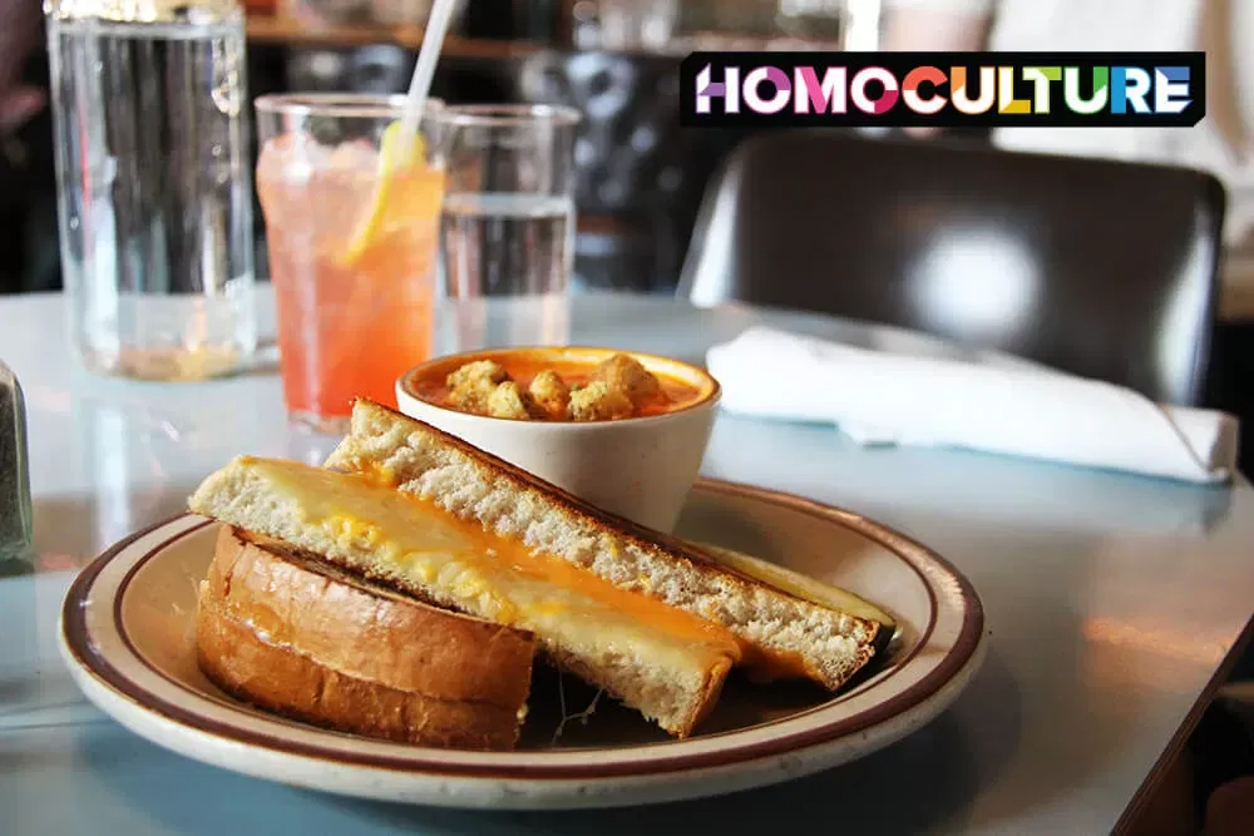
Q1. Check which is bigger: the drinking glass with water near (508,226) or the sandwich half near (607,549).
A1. the sandwich half

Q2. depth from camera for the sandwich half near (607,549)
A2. 63.1cm

